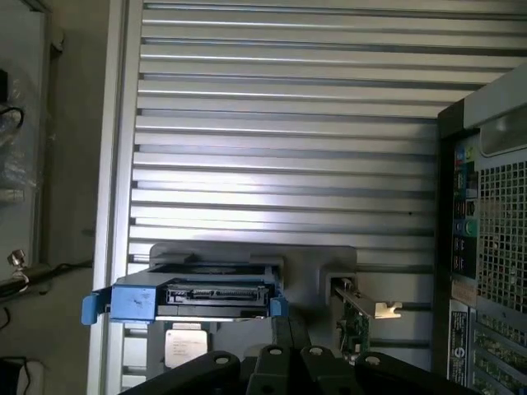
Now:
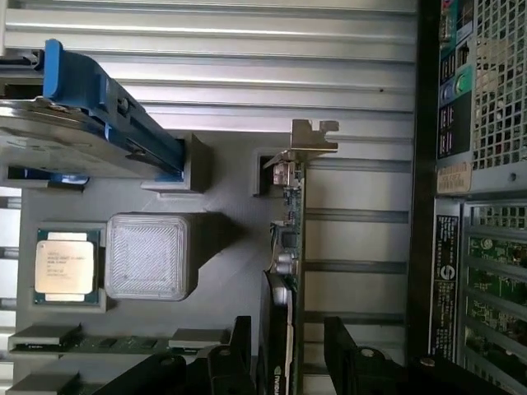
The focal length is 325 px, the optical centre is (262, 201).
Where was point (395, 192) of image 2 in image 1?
[420, 289]
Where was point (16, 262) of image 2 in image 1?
[145, 340]
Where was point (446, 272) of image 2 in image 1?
[458, 352]
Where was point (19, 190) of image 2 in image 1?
hidden
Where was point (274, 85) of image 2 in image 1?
[332, 209]
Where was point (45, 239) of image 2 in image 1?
[171, 328]
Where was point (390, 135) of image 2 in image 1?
[418, 246]
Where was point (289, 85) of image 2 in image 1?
[343, 209]
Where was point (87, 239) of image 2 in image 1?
[201, 328]
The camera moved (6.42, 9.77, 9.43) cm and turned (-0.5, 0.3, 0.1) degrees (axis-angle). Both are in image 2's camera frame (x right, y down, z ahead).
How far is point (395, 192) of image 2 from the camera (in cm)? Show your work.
Same point in image 1: (420, 289)
Lens distortion: small
Corrected for the turn = (420, 289) rotated by (0.5, -0.3, -0.1) degrees = (418, 285)
Shift in y = 285 - 192 = 93 px
Pixels from centre = 285 - 201 = 84 px
Depth = (focal length * move down - pixels from centre * move ahead) / shift = (325 * 9.77 - 84 * 9.43) / 93 = (3175.25 - 792.12) / 93 = 2383.13 / 93 = 25.6 cm
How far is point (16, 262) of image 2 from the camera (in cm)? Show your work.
Same point in image 1: (145, 340)
Lens distortion: small
Corrected for the turn = (145, 340) rotated by (0.5, -0.3, -0.1) degrees = (144, 337)
Shift in x = 144 - 16 = 128 px
Pixels from centre = 144 - 262 = -118 px
Depth = (focal length * move right - pixels from centre * move ahead) / shift = (325 * 6.42 - (-118) * 9.43) / 128 = (2086.5 - (-1112.74)) / 128 = 3199.24 / 128 = 25.0 cm
